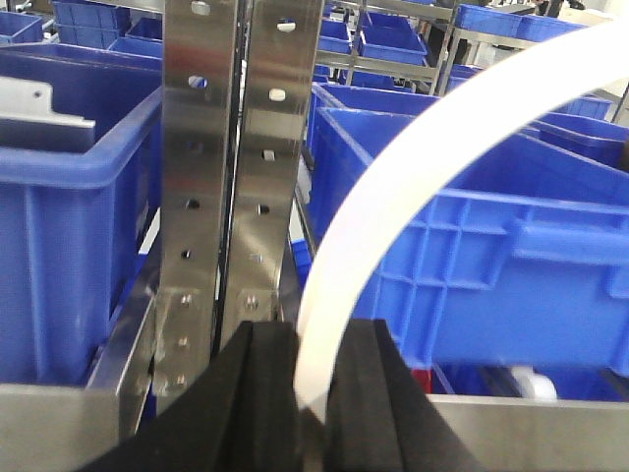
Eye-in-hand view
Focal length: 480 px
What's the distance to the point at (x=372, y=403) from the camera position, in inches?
3.1
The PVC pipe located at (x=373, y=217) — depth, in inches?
3.5
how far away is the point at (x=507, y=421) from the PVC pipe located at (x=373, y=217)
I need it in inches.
13.5
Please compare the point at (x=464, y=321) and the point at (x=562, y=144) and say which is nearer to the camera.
point at (x=464, y=321)
